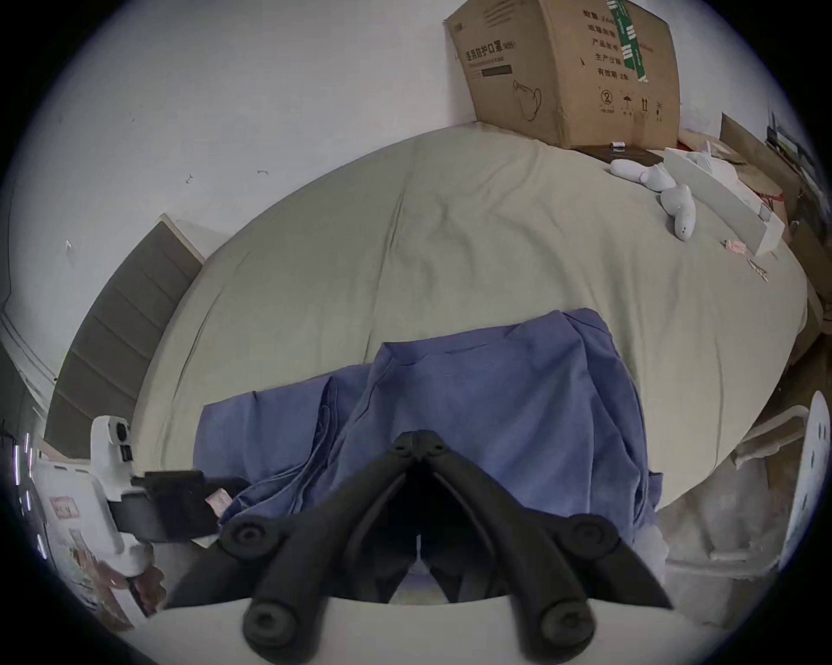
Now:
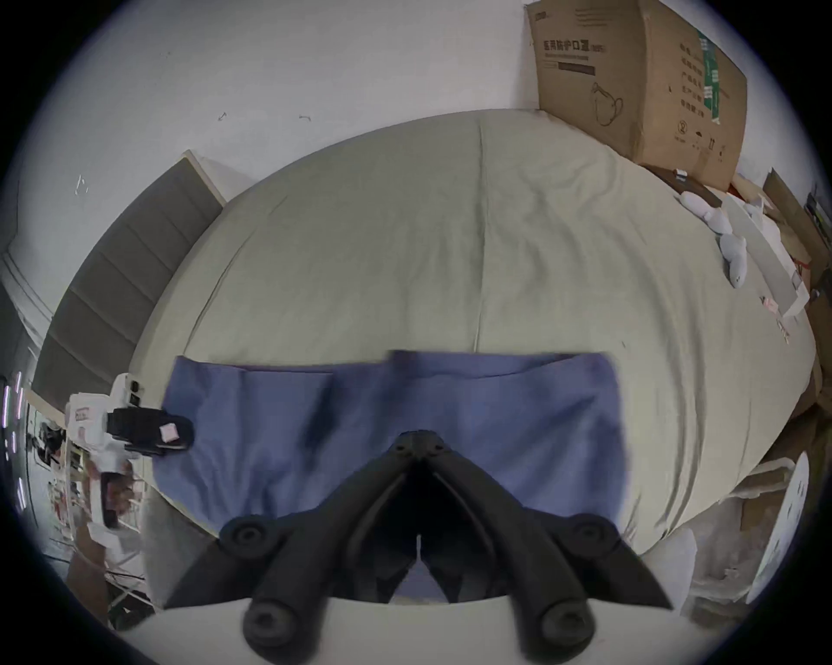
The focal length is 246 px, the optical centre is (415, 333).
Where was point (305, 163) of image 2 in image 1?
[269, 213]
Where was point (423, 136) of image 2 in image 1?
[363, 173]
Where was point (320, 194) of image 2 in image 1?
[275, 244]
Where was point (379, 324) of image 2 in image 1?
[302, 352]
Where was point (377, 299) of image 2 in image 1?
[303, 332]
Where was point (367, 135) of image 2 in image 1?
[320, 179]
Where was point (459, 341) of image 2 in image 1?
[356, 357]
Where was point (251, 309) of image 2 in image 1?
[221, 353]
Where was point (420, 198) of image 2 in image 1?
[346, 236]
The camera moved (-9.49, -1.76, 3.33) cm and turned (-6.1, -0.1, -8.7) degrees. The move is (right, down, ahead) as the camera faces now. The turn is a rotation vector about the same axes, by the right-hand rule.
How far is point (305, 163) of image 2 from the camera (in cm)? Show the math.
Match in image 1: (269, 213)
Lens distortion: too large to triangulate
Depth ~ 70.1 cm
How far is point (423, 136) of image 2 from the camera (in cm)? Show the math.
Match in image 1: (363, 173)
Lens distortion: too large to triangulate
Depth ~ 52.9 cm
